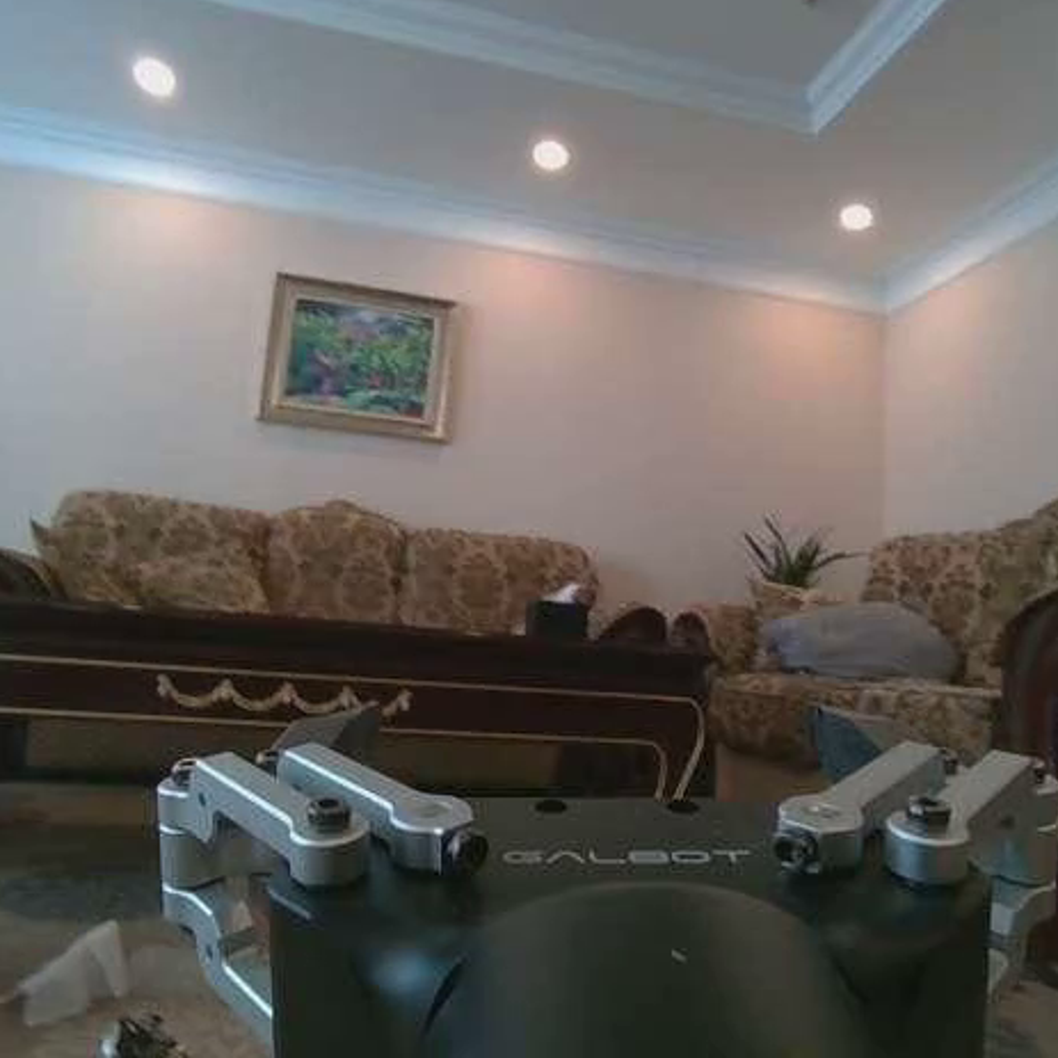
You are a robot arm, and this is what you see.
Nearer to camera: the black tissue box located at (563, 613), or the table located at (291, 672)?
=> The table.
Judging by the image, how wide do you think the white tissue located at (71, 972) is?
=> 0.08 m.
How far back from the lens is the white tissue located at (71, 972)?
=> 1.10 m.
